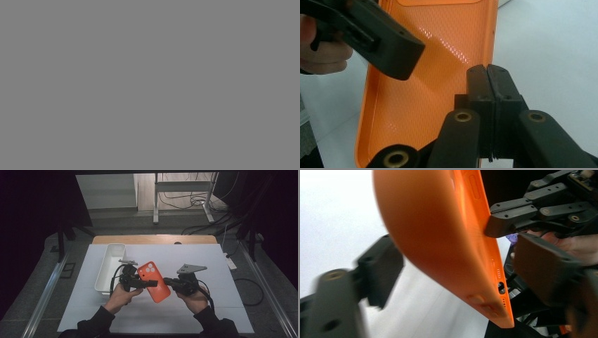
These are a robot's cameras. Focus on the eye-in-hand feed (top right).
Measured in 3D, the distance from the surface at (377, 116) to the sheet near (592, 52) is 29 centimetres.
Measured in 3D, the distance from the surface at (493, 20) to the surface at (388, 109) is 8 centimetres.
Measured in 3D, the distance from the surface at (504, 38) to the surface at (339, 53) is 24 centimetres.
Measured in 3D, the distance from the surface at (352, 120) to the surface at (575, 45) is 33 centimetres.
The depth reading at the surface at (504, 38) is 34 centimetres.
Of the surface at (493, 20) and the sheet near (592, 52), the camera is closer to the surface at (493, 20).
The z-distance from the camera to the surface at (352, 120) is 31 centimetres.
